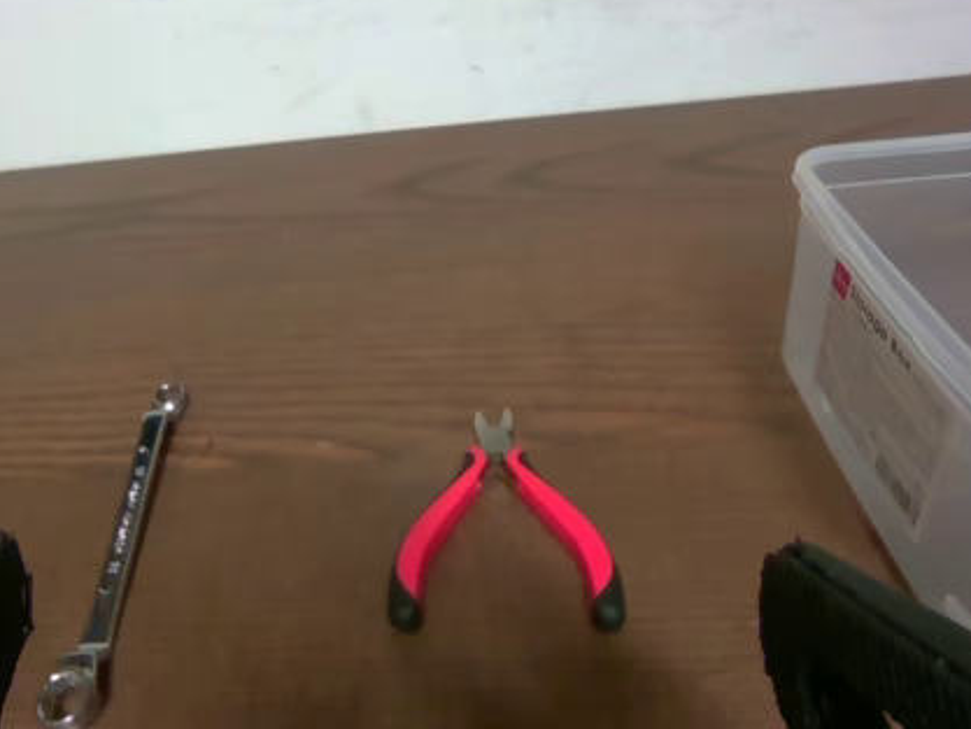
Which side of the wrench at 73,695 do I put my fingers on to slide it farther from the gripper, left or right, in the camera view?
right
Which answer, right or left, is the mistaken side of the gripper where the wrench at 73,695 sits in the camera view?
right
